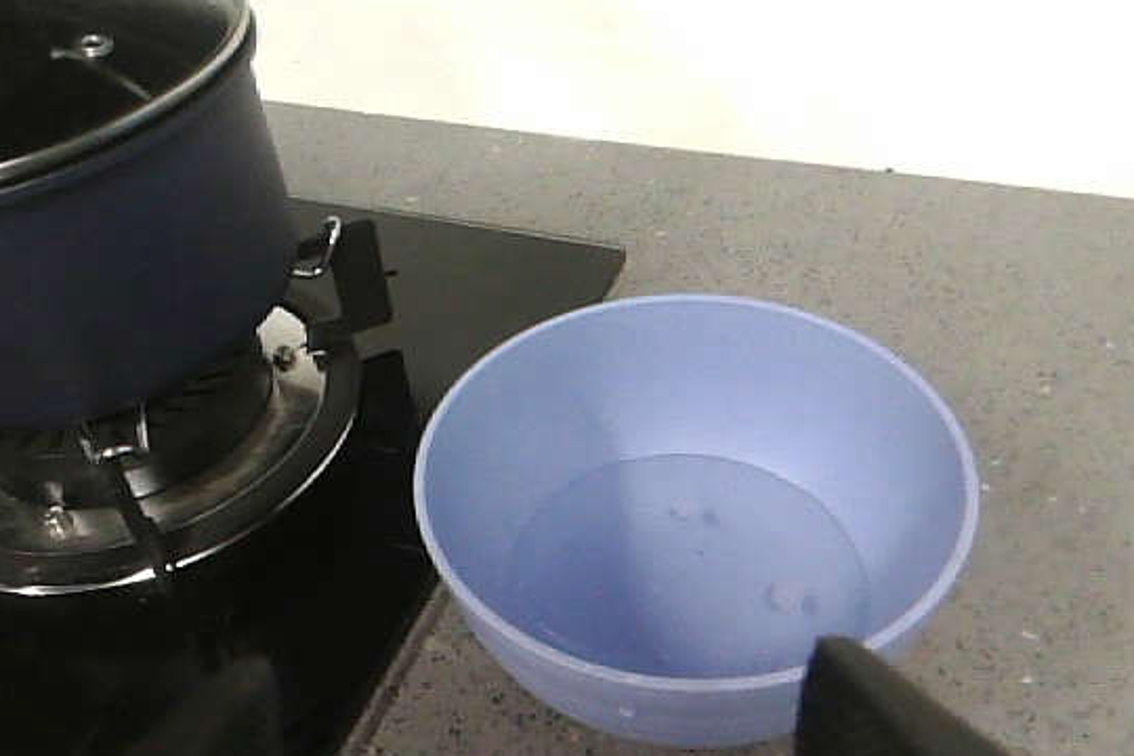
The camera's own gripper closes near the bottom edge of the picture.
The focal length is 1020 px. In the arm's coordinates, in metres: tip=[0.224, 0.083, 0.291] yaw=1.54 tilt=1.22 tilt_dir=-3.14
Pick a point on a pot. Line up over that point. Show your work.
Pot: pixel (80, 234)
Where the gripper would land: below the image
Offset right in the image: about -0.125 m
Offset up in the image: about 0.181 m
Image right, in the arm's axes = (cos(yaw), sin(yaw)) = (cos(1.54), sin(1.54)) = (0.031, 1.000)
Image up, in the arm's axes = (-sin(yaw), cos(yaw)) = (-1.000, 0.031)
Move = offset right * image right + offset up * image up = -0.125 * (0.031, 1.000) + 0.181 * (-1.000, 0.031) = (-0.185, -0.119) m
Target = tip + move = (0.224, 0.083) + (-0.185, -0.119) = (0.039, -0.036) m
Length of the move = sqrt((-0.185)^2 + (-0.119)^2) = 0.220 m
Already lined up (within 0.02 m)? 0.220 >= 0.02, so no
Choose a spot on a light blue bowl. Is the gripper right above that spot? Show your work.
Light blue bowl: pixel (673, 490)
Where the gripper would land: below the image
Offset right in the image: about 0.032 m
Offset up in the image: about 0.179 m
Image right, in the arm's axes = (cos(yaw), sin(yaw)) = (cos(1.54), sin(1.54)) = (0.031, 1.000)
Image up, in the arm's axes = (-sin(yaw), cos(yaw)) = (-1.000, 0.031)
Move = offset right * image right + offset up * image up = 0.032 * (0.031, 1.000) + 0.179 * (-1.000, 0.031) = (-0.178, 0.038) m
Target = tip + move = (0.224, 0.083) + (-0.178, 0.038) = (0.046, 0.121) m
Length of the move = sqrt((-0.178)^2 + 0.038^2) = 0.182 m
Lined up (within 0.02 m)? 0.182 >= 0.02, so no
